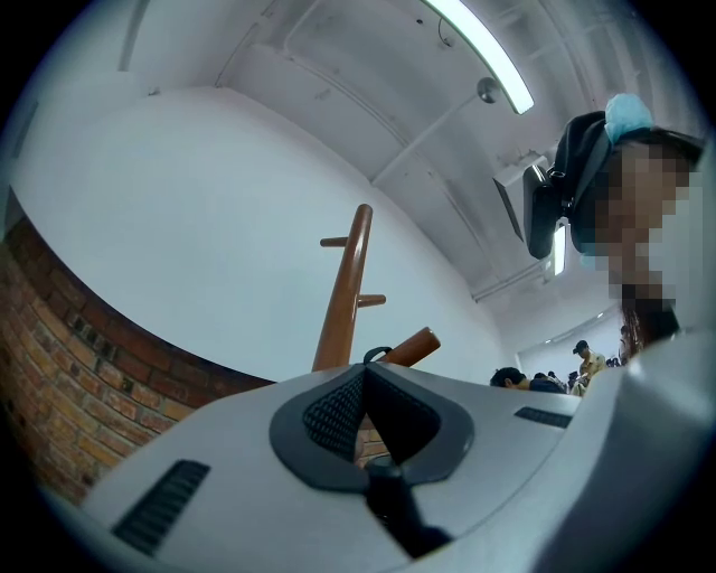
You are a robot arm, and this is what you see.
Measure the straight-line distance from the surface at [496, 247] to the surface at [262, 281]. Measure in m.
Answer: 2.88 m.
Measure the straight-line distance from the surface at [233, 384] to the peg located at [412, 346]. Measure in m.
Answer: 0.54 m.
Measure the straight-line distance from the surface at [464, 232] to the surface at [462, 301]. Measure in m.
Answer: 0.91 m.
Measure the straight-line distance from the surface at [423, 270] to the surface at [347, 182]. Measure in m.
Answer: 0.97 m.
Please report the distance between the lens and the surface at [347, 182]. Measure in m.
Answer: 1.21 m.
